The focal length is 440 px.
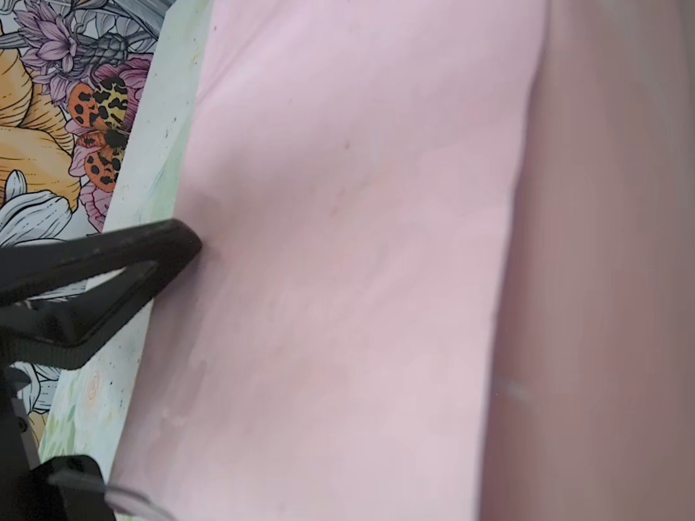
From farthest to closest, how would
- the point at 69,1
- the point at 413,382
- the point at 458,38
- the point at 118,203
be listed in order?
1. the point at 69,1
2. the point at 118,203
3. the point at 458,38
4. the point at 413,382

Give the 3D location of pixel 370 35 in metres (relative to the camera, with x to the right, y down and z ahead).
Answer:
(0.004, -0.038, 0.087)

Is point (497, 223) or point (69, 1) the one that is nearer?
point (497, 223)

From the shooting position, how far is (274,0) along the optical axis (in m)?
0.140

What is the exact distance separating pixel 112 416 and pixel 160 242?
0.328 m

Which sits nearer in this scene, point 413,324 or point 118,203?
point 413,324

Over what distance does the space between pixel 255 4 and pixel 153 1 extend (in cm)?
66.0

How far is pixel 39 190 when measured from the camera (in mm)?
622

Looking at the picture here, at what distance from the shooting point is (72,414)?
18.94 inches

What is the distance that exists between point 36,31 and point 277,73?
68.0 cm

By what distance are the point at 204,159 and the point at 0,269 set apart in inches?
2.55

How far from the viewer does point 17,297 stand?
0.375 ft

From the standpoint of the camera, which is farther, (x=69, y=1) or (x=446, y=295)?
(x=69, y=1)

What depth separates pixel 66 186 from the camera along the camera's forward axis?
2.106 feet

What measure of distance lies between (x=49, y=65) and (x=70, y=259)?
65.9 cm

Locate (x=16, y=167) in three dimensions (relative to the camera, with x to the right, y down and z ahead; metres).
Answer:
(-0.445, -0.112, 0.605)

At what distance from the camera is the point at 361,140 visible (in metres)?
0.078

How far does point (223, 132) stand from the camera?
14.3cm

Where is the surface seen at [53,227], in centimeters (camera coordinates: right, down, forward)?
(-41.9, -4.0, 63.1)

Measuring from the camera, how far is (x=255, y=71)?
5.26 inches

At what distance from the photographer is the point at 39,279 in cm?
11.4

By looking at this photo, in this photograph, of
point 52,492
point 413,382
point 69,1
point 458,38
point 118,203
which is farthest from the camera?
point 69,1

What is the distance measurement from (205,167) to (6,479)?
10.5 cm
